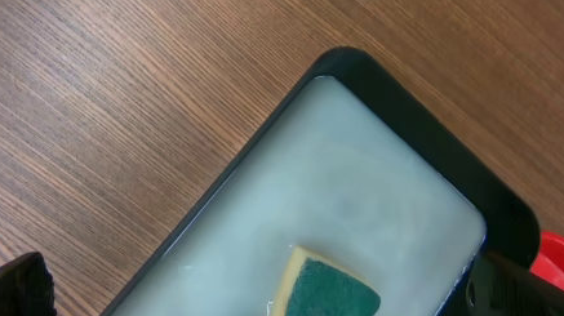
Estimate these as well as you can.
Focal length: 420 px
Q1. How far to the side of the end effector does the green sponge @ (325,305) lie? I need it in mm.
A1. Something like 38 mm to the right.

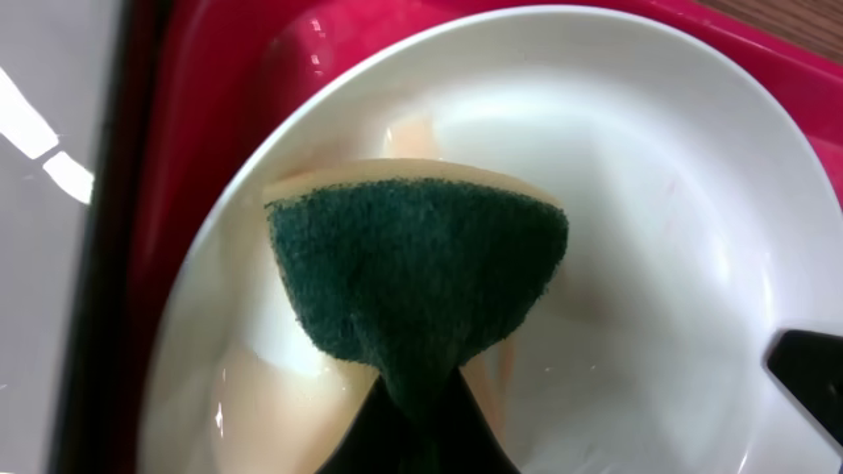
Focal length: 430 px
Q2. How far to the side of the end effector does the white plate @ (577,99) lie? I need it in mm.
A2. Something like 40 mm to the right.

